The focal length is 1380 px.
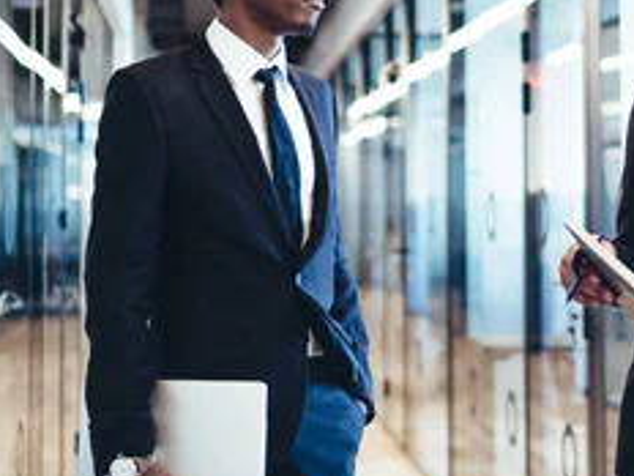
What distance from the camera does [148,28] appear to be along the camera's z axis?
17330 millimetres

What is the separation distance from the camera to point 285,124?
2.24m

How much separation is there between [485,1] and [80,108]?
8.22 ft

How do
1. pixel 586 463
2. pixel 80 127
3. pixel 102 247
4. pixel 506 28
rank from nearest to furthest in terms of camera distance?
pixel 102 247 < pixel 586 463 < pixel 506 28 < pixel 80 127

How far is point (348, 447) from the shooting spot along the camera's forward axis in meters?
2.26

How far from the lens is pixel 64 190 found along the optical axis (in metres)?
6.45

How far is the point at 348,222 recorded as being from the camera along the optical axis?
12373 mm

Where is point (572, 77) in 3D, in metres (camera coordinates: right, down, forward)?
(0.81, -0.51, 4.35)

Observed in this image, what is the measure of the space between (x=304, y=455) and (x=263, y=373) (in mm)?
154

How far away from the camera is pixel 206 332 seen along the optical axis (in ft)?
7.15

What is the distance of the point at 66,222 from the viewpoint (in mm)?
6575

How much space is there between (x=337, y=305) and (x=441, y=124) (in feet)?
15.5

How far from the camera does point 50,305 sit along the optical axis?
5.79 meters

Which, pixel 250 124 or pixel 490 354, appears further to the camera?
pixel 490 354

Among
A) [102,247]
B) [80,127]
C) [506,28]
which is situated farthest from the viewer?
[80,127]

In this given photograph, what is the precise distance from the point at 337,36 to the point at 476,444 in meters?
6.46

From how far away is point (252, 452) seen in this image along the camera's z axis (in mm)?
2059

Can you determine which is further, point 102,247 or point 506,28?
point 506,28

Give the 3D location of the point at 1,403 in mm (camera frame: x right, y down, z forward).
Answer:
(-959, 499, 4367)

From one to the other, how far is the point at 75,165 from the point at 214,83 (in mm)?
4997

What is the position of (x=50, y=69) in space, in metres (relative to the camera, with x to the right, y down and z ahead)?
(-1.06, -0.67, 5.56)

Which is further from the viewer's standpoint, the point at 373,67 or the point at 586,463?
the point at 373,67

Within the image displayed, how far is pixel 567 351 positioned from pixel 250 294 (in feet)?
8.48
